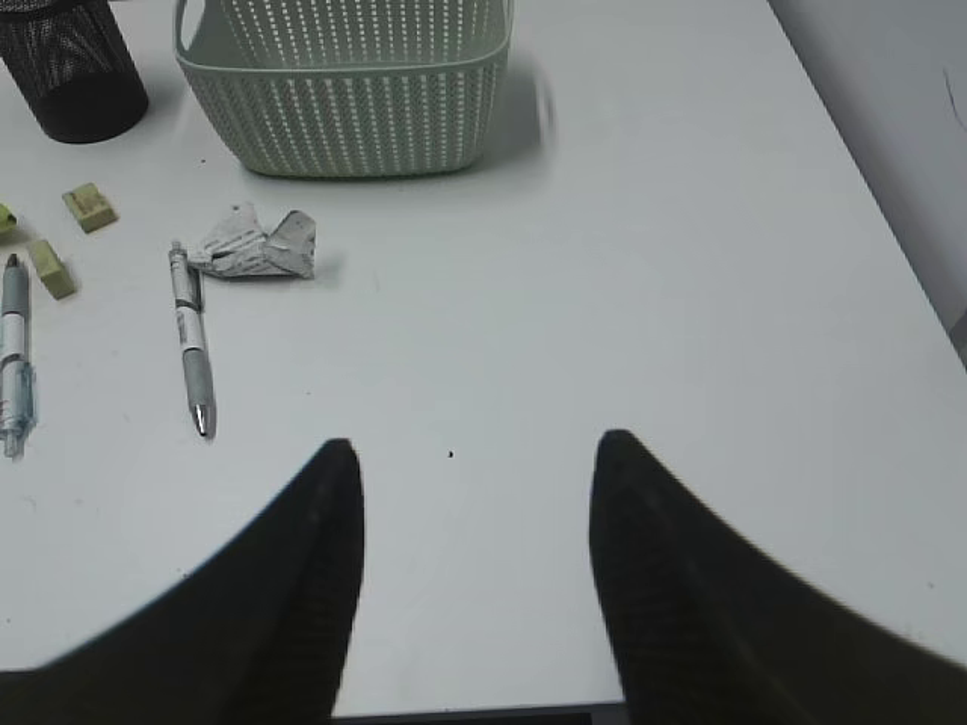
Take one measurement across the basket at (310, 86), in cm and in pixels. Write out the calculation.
Actual size ≈ 18.5 cm
Edge pixels: (192, 88), (499, 88)
Size in pixels = 499 − 192 = 307 px
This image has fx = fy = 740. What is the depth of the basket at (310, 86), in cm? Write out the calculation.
Depth = focal length × actual size ÷ size in pixels = 740 × 18.5 ÷ 307 = 44.6 cm
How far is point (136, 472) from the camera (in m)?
0.37
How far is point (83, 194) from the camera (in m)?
0.48
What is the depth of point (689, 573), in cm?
8.0
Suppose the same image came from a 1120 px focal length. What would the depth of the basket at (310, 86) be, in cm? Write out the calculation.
Depth = focal length × actual size ÷ size in pixels = 1120 × 18.5 ÷ 307 = 67.5 cm
